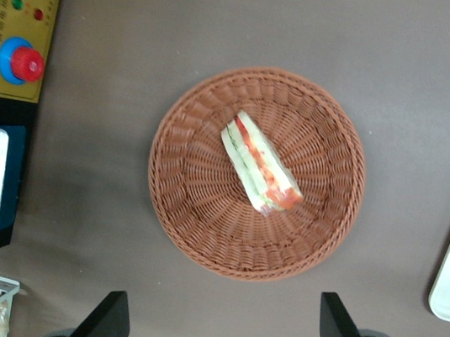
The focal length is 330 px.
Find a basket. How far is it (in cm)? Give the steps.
Location: (204, 212)
Opposite edges: (149, 174), (363, 174)
Apparent size = 363 - 149 = 214 px
True size ≈ 29.3 cm
Depth = focal length · true size / apparent size = 330 · 29.3 / 214 = 45.2 cm
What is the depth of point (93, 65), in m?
0.483
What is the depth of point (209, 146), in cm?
48.3
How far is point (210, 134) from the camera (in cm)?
47.9
